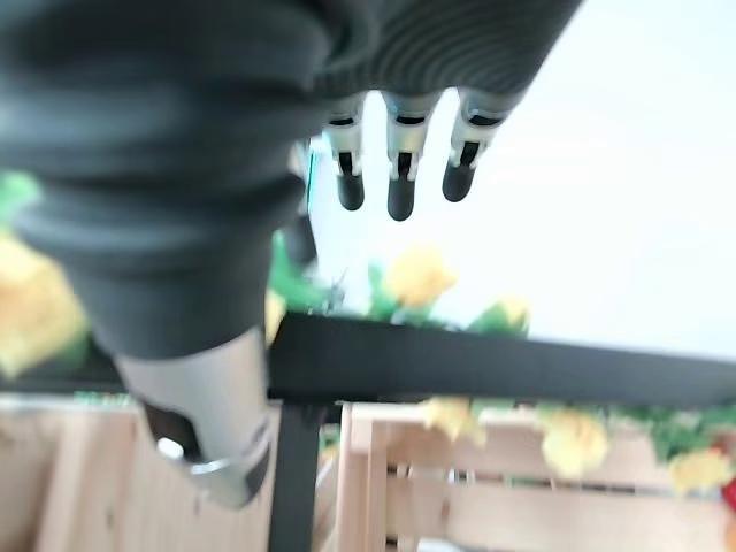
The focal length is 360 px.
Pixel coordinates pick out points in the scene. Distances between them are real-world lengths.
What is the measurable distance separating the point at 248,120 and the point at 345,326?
0.395 feet

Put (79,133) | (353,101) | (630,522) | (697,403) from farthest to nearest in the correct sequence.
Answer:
1. (630,522)
2. (697,403)
3. (353,101)
4. (79,133)

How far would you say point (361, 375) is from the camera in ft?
0.525

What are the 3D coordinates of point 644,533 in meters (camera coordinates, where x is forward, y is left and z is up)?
(0.384, -0.314, -0.256)

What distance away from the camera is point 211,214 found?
2.03 inches

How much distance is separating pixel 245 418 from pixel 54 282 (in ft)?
0.216

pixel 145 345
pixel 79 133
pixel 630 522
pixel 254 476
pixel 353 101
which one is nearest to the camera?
pixel 79 133

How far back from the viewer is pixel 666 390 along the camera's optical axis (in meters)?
0.226

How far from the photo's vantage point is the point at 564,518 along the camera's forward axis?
0.410 m

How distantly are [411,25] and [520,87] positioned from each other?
4.3 centimetres

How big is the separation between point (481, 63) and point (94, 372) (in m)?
0.123

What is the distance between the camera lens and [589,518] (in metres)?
0.404

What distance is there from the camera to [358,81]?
7.7 centimetres

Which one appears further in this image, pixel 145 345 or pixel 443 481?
pixel 443 481

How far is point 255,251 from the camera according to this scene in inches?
2.36

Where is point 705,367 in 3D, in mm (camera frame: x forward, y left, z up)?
(242, -237, -49)

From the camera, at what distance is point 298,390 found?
14.8 cm

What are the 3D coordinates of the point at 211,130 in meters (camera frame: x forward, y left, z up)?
(0.045, 0.017, 0.020)

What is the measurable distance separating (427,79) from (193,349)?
7.3cm

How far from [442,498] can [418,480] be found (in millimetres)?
34

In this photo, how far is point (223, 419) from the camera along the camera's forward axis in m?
0.075

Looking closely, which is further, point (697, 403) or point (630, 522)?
point (630, 522)

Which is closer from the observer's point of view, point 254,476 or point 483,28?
point 483,28
